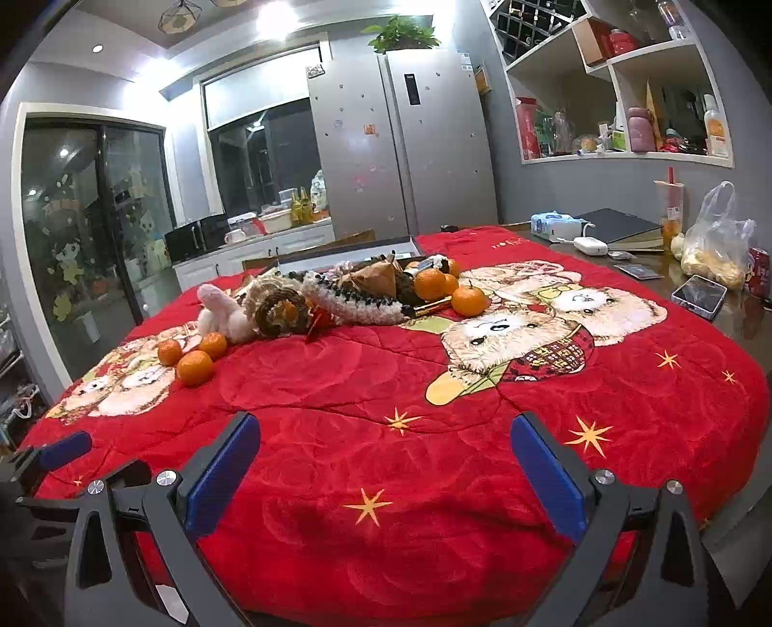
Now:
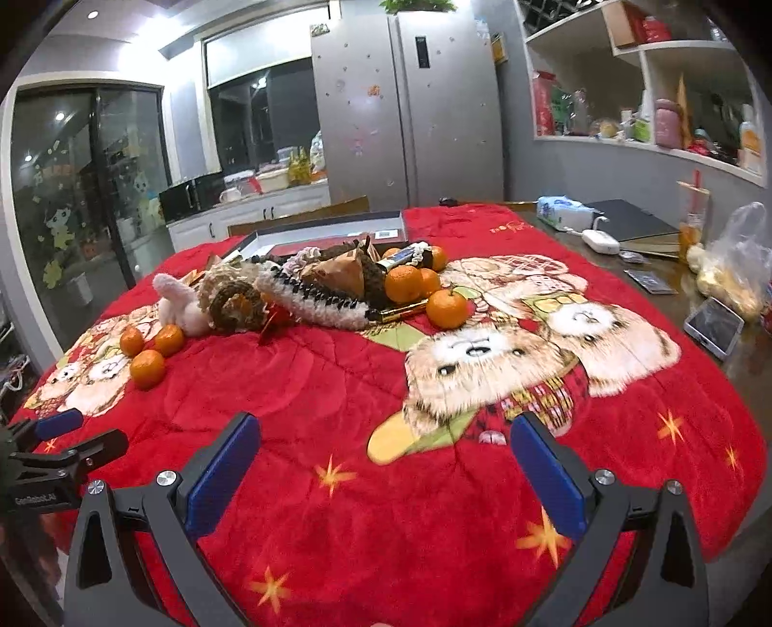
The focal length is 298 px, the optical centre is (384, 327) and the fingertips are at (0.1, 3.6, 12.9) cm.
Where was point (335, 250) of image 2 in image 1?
[366, 263]
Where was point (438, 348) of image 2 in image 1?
[467, 328]
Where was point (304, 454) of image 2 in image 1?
[371, 409]
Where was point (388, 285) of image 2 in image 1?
[417, 286]
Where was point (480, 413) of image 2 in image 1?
[512, 364]
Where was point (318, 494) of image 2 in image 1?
[391, 434]
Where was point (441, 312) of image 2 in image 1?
[465, 302]
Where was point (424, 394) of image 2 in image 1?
[463, 358]
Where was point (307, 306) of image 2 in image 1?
[349, 307]
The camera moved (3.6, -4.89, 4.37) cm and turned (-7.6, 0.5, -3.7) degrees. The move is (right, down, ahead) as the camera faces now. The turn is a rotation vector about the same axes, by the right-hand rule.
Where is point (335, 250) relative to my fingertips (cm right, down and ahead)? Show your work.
Match in image 1: (366, 263)
Lens distortion: small
With the camera's turn undone = (366, 263) rotated by (7.6, -0.5, 3.7) degrees = (368, 219)
Shift in x = 368 - 335 = 33 px
Pixels from centre = 368 - 384 = -16 px
Depth = (focal length · move right - pixels from centre · move ahead) / shift = (298 · 3.6 - (-16) · 4.37) / 33 = (1072.8 - (-69.92)) / 33 = 1142.72 / 33 = 34.6 cm
Right of the camera ≈ -5.9 cm
Down from the camera ≈ -9.2 cm
Offset = (right, down, depth) - fingertips = (-5.9, -9.2, 34.6) - (0.1, 3.6, 12.9) = (-6.0, -12.8, 21.7) cm
Between the fingers? no
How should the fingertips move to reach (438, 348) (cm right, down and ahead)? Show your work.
Match in image 1: (467, 328)
Lens distortion: small
With the camera's turn undone = (467, 328) rotated by (7.6, -0.5, 3.7) degrees = (466, 294)
Shift in y = 294 - 348 = -54 px
Pixels from centre = 294 - 327 = -33 px
Depth = (focal length · move down - pixels from centre · move ahead) / shift = (298 · (-4.89) - (-33) · 4.37) / (-54) = (-1457.22 - (-144.21)) / (-54) = -1313.01 / (-54) = 24.3 cm
Right of the camera = (x - centre x) · depth / focal length = (438 - 384) · 24.3 / 298 = 4.4 cm
Down from the camera = (y - centre y) · depth / focal length = (348 - 327) · 24.3 / 298 = 1.7 cm
Offset = (right, down, depth) - fingertips = (4.4, 1.7, 24.3) - (0.1, 3.6, 12.9) = (4.3, -1.9, 11.4) cm
Between the fingers? no
